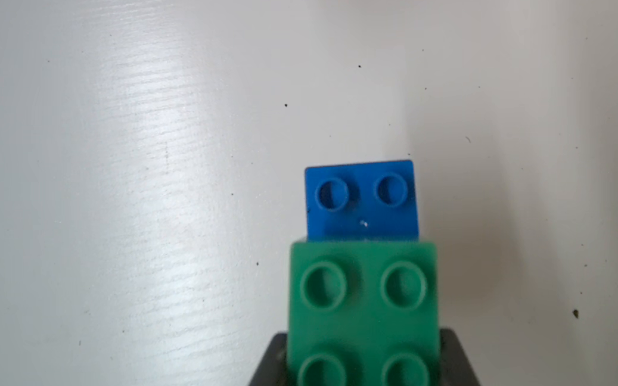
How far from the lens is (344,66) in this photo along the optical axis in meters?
0.21

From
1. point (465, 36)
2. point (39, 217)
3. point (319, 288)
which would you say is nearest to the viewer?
point (319, 288)

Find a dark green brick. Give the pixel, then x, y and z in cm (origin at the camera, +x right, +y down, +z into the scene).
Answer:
[366, 376], at (1.2, 3.2, 8.2)

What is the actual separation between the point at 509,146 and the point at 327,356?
16.9 cm

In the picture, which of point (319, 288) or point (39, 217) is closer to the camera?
point (319, 288)

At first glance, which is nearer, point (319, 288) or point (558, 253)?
point (319, 288)

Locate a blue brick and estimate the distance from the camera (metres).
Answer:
[361,198], 0.096 metres

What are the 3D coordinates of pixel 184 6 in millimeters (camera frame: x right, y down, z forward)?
(-67, -96, 216)

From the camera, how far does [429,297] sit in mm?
81

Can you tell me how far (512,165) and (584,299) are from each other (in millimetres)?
74

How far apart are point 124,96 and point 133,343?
11.8cm

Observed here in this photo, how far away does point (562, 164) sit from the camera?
202 mm

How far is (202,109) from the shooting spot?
0.712 ft

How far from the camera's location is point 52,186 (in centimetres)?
22.5

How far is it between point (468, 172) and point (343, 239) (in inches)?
5.58

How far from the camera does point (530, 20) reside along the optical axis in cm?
20.1

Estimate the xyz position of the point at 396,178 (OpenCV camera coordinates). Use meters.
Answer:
(0.021, -0.004, 0.093)

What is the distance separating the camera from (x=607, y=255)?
202mm

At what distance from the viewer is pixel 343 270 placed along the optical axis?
0.08 m
